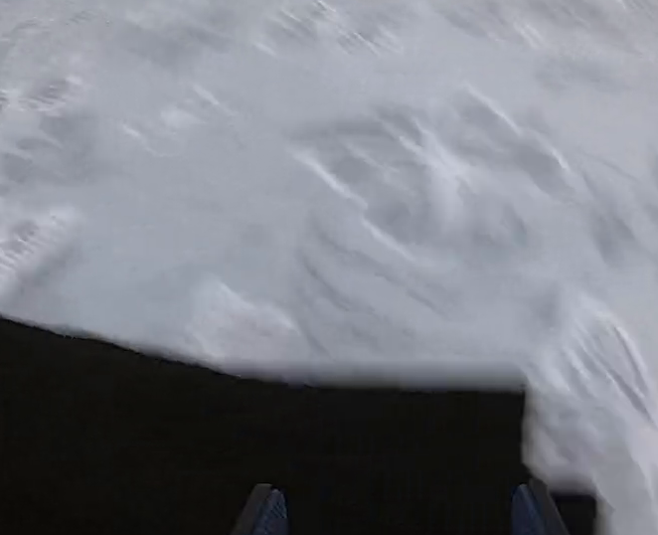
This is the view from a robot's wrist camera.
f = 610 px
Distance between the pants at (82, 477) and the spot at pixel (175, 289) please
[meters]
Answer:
Around 0.11 m.
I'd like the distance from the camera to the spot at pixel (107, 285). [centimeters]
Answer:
Close to 30 cm.
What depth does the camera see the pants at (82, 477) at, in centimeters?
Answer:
I'd say 20 cm.
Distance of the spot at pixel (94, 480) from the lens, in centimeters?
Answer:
Looks like 19 cm.
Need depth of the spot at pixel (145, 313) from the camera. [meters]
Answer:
Estimated at 0.28 m.
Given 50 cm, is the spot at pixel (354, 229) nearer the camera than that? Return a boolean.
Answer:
true
